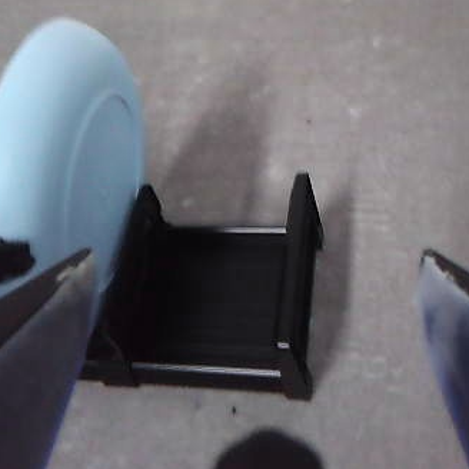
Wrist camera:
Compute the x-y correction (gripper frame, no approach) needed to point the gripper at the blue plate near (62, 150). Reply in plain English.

The in-plane displacement from the gripper axis to the blue plate near (62, 150) amounts to 10 centimetres to the left and 5 centimetres down.

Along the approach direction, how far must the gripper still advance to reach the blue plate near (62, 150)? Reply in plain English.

Ignoring sideways offset, the blue plate near (62, 150) is ahead of the fingertips along the gripper's axis by 18 centimetres.

